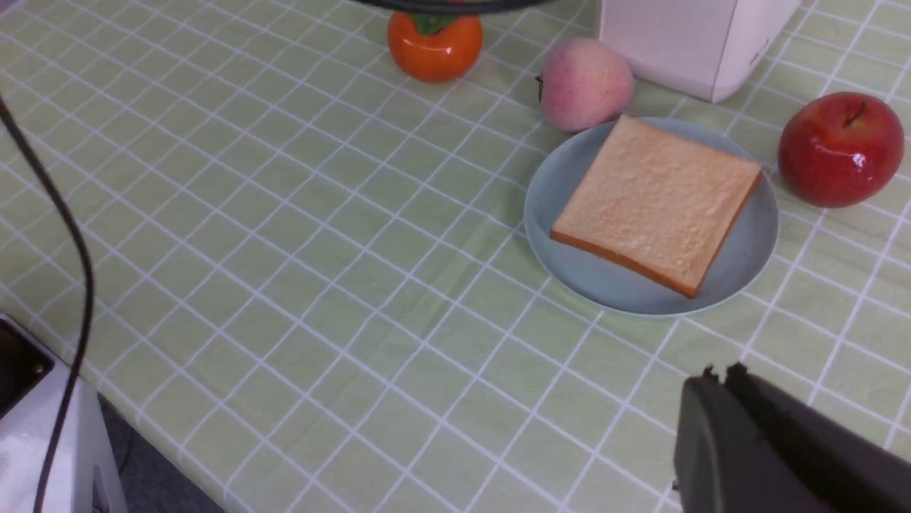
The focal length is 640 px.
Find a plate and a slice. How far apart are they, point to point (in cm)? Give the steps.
Plate: at (596, 278), depth: about 48.8 cm
Slice: at (650, 214), depth: about 47.1 cm
Offset across the image: about 5.9 cm
Depth offset = 48.8 - 47.1 = 1.7 cm
Total distance = sqrt(offset across the image^2 + depth offset^2) = sqrt(5.9^2 + 1.7^2) = 6.1 cm
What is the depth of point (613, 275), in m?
0.487
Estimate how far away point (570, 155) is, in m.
0.540
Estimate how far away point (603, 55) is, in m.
0.520
